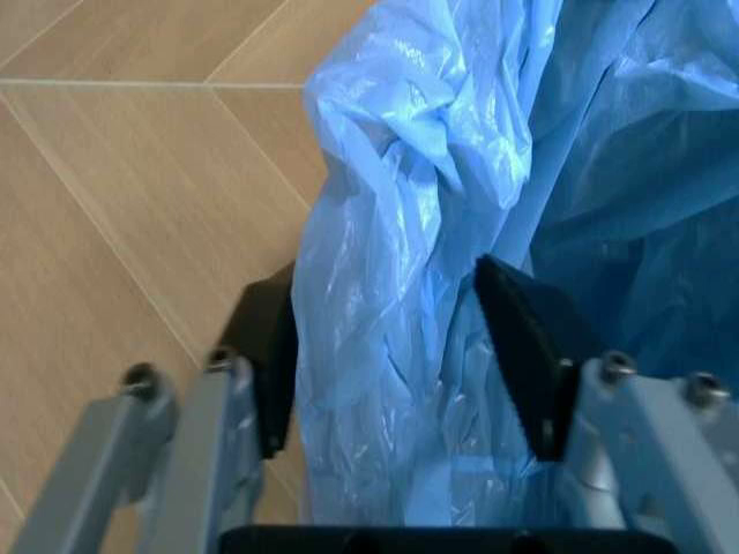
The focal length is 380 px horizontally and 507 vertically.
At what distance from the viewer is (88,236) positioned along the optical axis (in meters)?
0.322

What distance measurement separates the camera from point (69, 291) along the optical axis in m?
0.310

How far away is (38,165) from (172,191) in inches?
4.83

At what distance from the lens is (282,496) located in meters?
0.287

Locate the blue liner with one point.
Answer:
[403, 290]

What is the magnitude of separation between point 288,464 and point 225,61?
292 millimetres

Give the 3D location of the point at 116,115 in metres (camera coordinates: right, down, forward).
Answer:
(-0.238, -0.117, 0.350)

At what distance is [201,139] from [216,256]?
9.1cm

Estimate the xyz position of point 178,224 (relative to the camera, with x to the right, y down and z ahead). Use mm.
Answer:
(-167, -37, 328)

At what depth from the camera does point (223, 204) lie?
335 mm

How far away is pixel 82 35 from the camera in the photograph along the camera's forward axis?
0.368 m

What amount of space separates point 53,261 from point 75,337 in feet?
0.187

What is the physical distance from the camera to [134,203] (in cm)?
33.1

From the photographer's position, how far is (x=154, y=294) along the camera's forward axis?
1.029 ft

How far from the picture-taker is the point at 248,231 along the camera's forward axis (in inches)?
13.03
